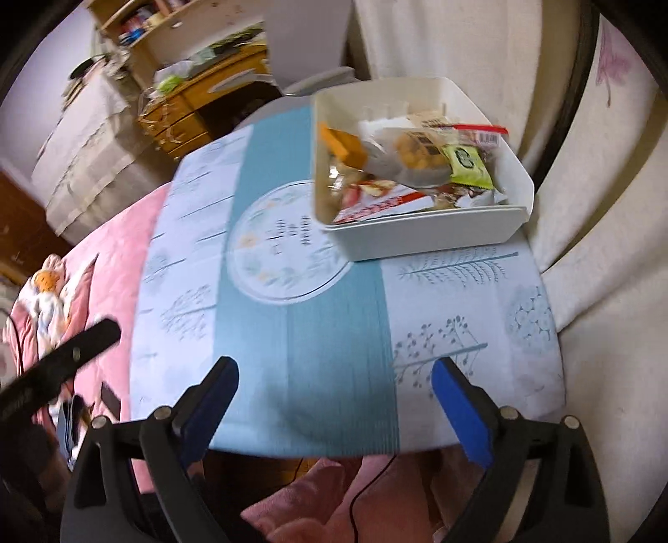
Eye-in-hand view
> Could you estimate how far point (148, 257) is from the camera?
43.7 centimeters.
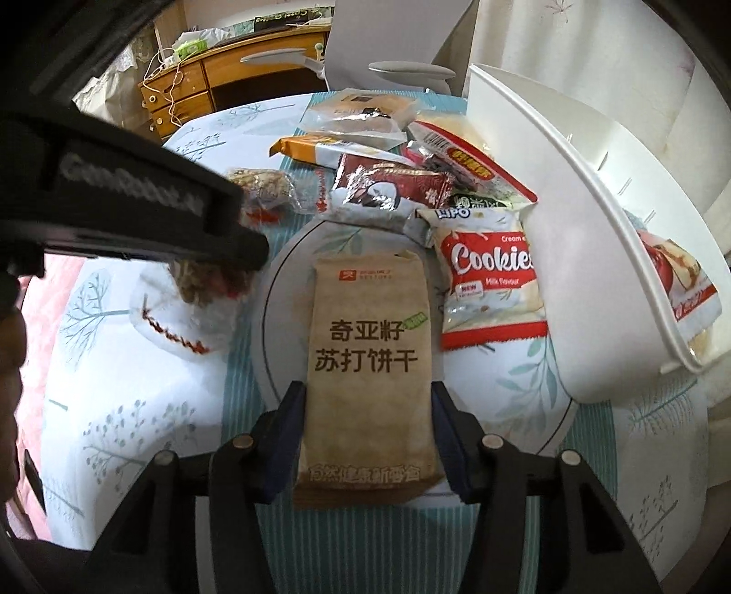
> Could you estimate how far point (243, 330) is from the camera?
14.8 centimeters.
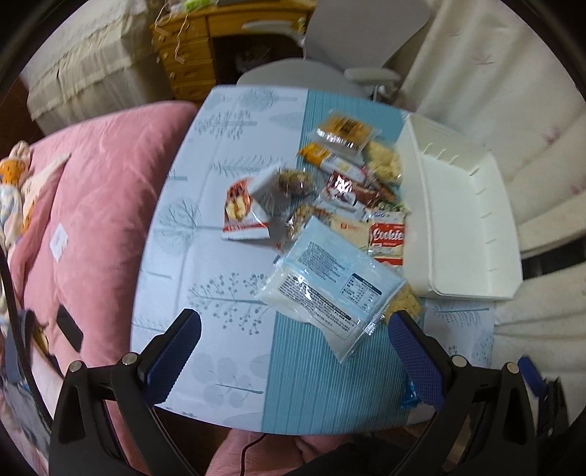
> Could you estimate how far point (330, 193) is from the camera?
34.0 centimeters.
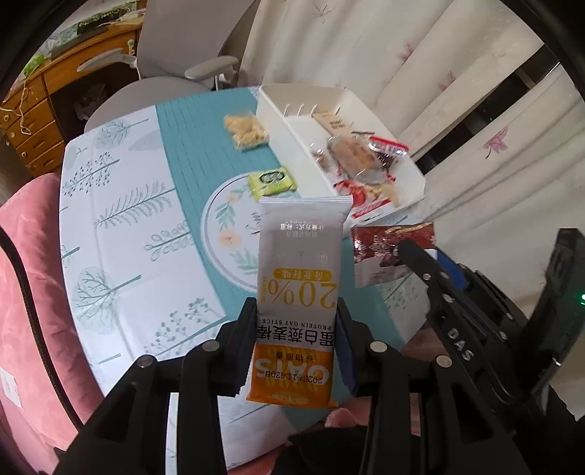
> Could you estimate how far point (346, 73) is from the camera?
43.9 centimeters.
